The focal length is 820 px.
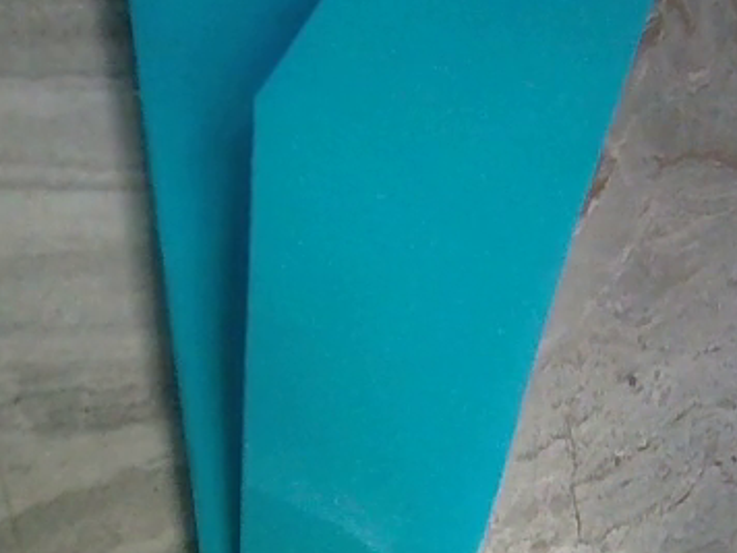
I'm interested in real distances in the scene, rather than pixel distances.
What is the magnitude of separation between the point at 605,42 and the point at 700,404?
0.070m

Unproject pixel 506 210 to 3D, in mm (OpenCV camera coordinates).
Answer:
(15, -7, 88)

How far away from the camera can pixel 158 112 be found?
0.062 meters

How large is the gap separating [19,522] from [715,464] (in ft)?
0.404

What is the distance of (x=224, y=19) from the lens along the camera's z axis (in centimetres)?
6.4

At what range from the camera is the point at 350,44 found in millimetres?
72

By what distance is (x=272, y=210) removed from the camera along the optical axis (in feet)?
0.226

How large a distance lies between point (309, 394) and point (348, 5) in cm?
3.4

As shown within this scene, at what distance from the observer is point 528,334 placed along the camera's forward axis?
9.4cm

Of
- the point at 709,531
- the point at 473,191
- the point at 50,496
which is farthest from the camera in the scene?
the point at 709,531

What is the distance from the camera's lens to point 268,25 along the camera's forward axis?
67 mm

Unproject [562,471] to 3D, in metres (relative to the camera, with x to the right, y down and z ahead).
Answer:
(0.027, 0.027, 0.110)

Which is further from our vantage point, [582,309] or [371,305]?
[582,309]

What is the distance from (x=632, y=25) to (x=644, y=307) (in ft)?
0.134

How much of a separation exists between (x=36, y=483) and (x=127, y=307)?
0.048ft

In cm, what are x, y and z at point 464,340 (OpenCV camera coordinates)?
(1.0, 0.7, 8.7)

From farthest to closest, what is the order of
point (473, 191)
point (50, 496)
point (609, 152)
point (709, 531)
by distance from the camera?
point (709, 531) → point (609, 152) → point (473, 191) → point (50, 496)

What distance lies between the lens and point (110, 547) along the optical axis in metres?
0.066

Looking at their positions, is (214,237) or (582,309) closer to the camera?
(214,237)

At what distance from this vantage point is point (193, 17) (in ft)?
0.206

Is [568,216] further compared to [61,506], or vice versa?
[568,216]

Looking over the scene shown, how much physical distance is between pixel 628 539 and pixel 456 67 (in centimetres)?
8.4

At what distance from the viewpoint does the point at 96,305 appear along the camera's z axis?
2.46 inches
